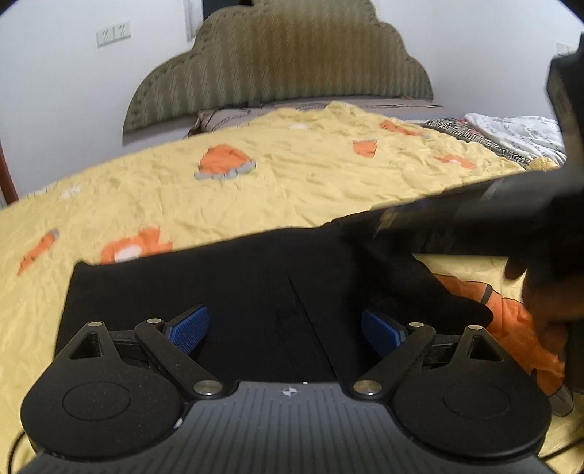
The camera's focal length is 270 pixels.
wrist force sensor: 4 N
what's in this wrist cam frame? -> A black garment lying on a bed with a yellow and orange patterned cover, with a padded headboard behind, black gripper jaws in front and a blurry dark shape on the right.
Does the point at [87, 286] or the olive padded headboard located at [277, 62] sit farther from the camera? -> the olive padded headboard located at [277, 62]
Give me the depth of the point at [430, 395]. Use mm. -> ~53 mm
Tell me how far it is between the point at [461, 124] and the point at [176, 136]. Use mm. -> ~1294 mm
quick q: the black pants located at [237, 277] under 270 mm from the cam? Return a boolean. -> true
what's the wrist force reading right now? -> 4 N
